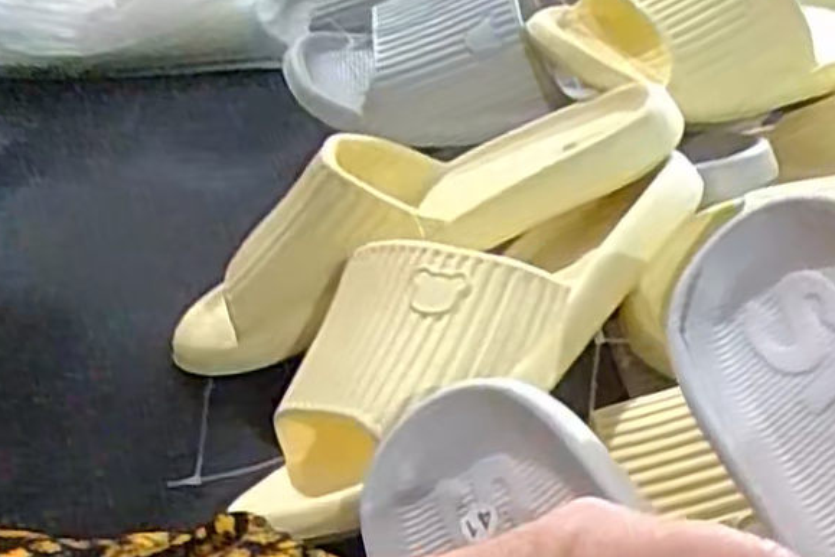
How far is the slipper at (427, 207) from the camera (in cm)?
50.9
